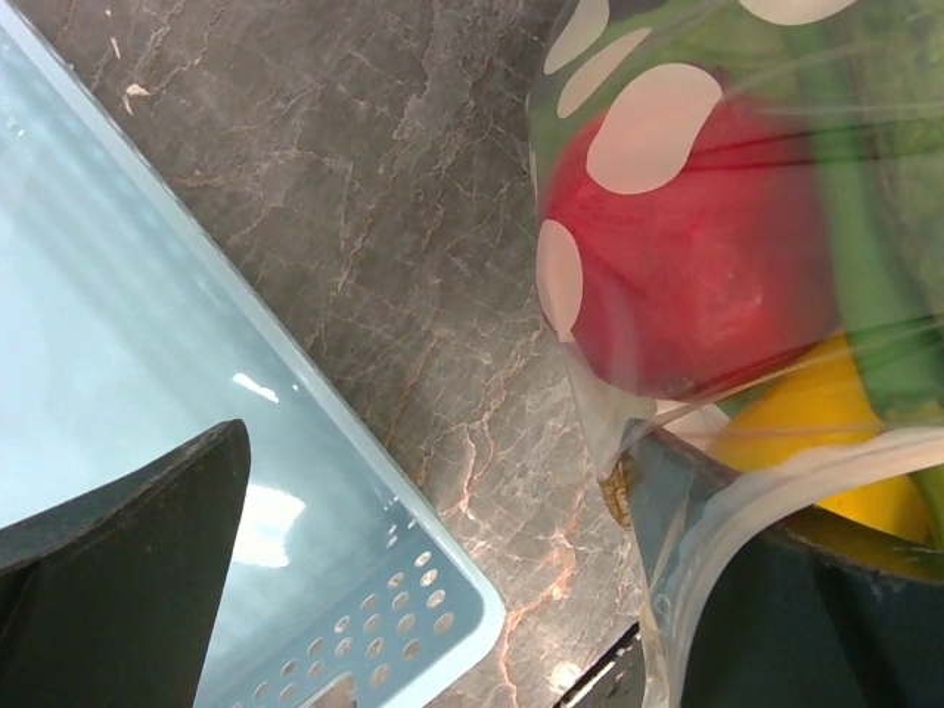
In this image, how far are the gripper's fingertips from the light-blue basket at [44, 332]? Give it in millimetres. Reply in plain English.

Measured from the fingertips, the light-blue basket at [44, 332] is 195mm away.

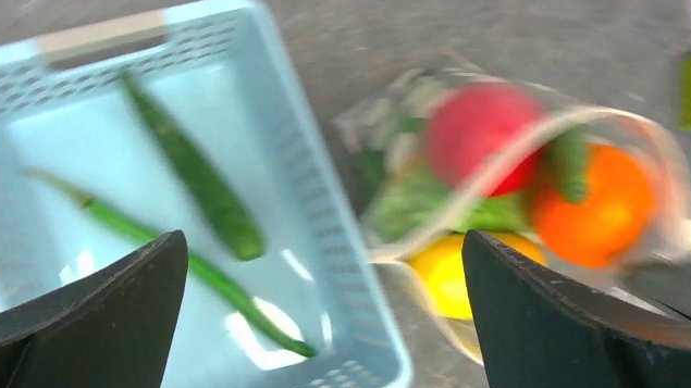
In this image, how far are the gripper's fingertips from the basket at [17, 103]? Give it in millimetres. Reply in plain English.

Measured from the fingertips, the basket at [17, 103] is 282mm away.

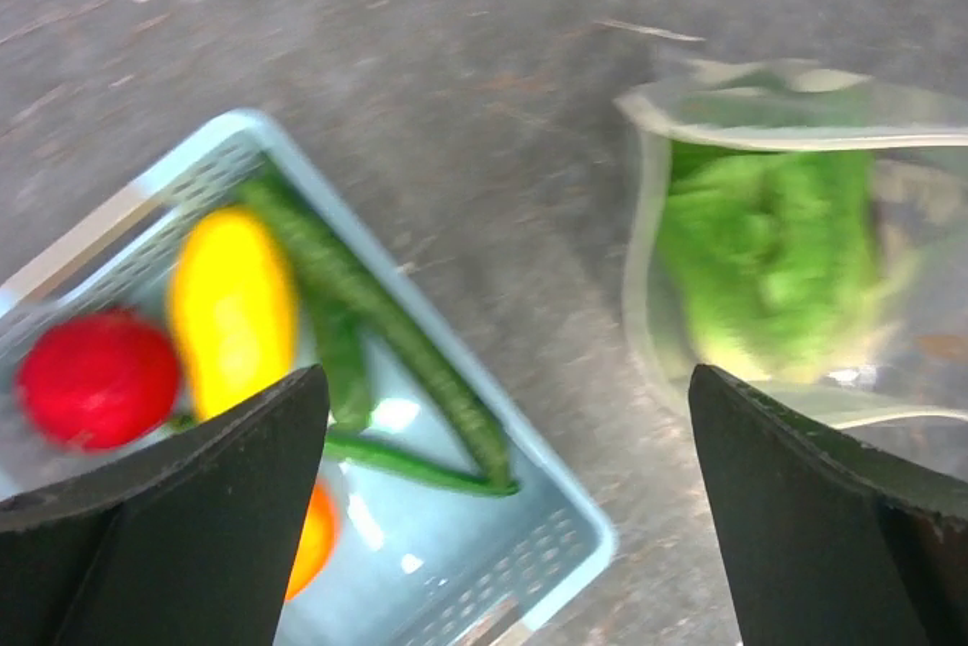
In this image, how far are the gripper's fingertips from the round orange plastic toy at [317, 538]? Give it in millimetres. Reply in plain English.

Measured from the fingertips, the round orange plastic toy at [317, 538] is 245mm away.

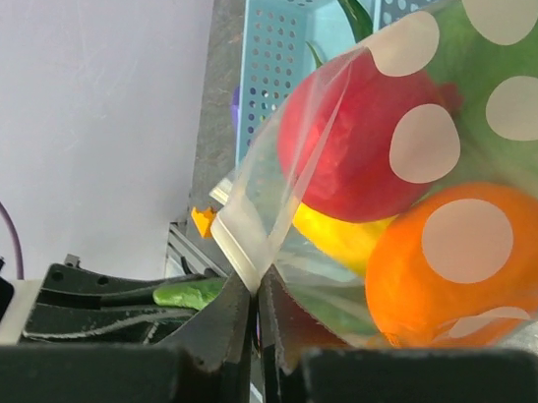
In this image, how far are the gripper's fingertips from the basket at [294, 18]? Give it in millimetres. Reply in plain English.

Measured from the fingertips, the basket at [294, 18] is 438mm away.

